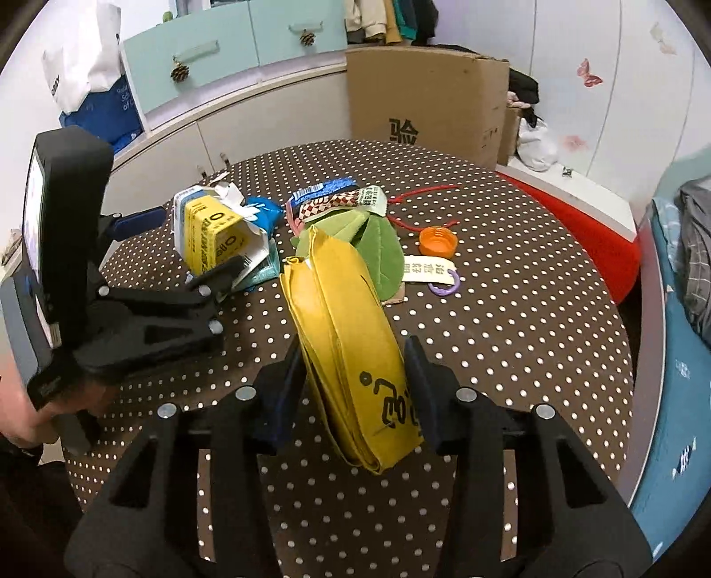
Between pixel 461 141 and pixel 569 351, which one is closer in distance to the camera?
pixel 569 351

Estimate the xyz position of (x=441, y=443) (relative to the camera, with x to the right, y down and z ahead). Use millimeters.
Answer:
(23, 46, 61)

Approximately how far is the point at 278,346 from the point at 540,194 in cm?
110.4

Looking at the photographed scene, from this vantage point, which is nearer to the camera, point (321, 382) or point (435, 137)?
point (321, 382)

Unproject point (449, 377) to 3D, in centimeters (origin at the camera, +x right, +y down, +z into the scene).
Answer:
(3.2, 3.6, 8.7)

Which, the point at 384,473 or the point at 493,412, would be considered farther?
the point at 384,473

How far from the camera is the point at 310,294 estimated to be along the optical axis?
0.11 m

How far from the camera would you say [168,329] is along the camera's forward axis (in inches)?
4.06

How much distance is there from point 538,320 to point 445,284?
7.5 centimetres

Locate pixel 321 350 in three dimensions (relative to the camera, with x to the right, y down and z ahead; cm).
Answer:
(-1.3, 2.8, 9.8)

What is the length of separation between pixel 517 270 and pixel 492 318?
55 millimetres

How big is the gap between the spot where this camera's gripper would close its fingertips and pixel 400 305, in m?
0.06

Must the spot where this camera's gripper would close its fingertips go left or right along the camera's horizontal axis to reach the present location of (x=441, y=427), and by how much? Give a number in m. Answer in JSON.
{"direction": "right", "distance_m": 0.022}

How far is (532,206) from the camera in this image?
0.24 metres

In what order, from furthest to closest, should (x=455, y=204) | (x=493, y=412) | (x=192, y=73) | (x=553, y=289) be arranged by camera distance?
(x=192, y=73) → (x=455, y=204) → (x=553, y=289) → (x=493, y=412)

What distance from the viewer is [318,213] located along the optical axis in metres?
0.21

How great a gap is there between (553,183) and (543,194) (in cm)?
7.2

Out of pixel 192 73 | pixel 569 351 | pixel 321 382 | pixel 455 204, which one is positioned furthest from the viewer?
pixel 192 73

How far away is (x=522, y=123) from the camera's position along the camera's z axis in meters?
0.84

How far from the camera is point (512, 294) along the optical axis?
17.7 centimetres

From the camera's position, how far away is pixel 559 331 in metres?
0.15

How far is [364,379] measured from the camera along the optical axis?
0.319ft

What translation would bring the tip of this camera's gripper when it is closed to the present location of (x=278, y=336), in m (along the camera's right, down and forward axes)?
(-0.053, 0.005, 0.044)

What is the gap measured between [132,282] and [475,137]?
78.2cm

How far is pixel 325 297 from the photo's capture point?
0.10m

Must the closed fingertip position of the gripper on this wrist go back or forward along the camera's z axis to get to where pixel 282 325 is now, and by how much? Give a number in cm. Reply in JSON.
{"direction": "forward", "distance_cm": 4.9}

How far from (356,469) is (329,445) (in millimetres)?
20
